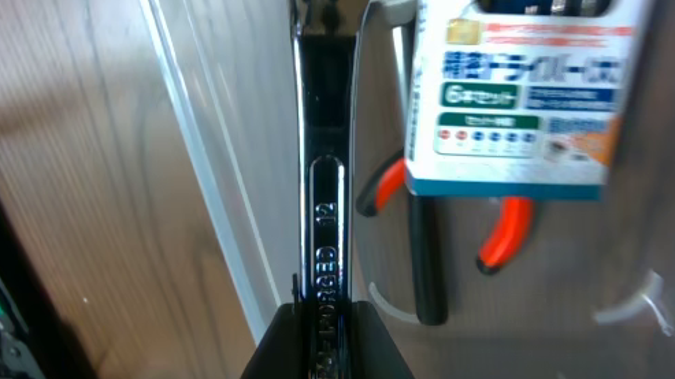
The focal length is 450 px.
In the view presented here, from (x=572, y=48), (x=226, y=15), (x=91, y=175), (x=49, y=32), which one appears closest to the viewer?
(x=572, y=48)

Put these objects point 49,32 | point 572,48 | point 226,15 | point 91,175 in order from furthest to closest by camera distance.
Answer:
point 91,175 > point 49,32 > point 226,15 > point 572,48

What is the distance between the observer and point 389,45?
207 millimetres

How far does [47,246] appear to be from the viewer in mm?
316

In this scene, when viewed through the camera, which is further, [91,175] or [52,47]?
[91,175]

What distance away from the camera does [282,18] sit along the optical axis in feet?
0.69

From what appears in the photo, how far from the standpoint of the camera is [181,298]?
0.31m

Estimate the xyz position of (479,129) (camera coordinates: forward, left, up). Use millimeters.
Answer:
(172, -54, 23)

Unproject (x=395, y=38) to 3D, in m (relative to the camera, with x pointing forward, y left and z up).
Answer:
(0.205, -0.027, 0.070)

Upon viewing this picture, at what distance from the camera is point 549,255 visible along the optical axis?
0.777 ft

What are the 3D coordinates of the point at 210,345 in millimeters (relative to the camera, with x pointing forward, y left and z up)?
(323, 93, -114)

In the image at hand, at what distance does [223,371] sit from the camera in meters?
0.33

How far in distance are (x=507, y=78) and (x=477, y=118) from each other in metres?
0.02

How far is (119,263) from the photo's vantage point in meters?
0.31

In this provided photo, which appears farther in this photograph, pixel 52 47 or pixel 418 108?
pixel 52 47

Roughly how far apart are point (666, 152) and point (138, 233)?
297 millimetres

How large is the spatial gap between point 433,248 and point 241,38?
0.15m

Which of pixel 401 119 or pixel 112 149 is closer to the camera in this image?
pixel 401 119

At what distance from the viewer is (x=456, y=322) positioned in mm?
268

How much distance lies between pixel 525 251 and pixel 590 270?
3.4 cm

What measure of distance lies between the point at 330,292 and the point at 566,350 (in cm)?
23.0

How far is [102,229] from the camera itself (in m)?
0.30

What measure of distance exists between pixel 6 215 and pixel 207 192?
0.17 metres
